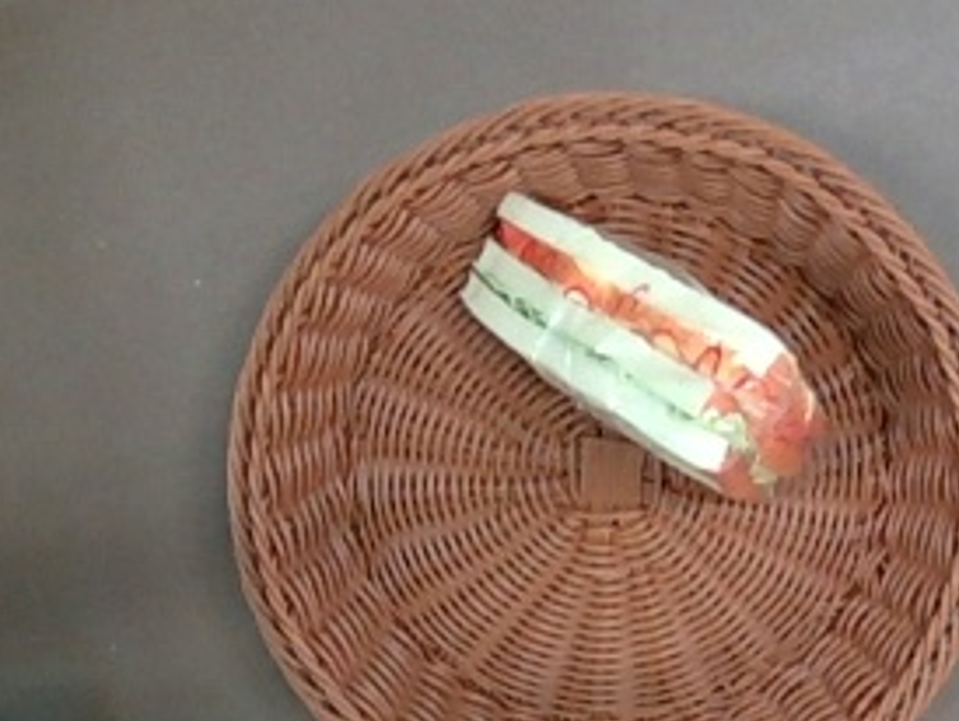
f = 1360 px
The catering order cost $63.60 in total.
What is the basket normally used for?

It is used for holding or carrying things.

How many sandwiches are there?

There is one sandwich.

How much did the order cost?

$63.60 in total

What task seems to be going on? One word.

Picking

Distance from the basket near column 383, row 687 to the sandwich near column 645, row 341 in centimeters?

approximately 19.1 centimetres

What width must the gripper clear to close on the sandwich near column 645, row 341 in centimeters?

approximately 5.5 centimetres

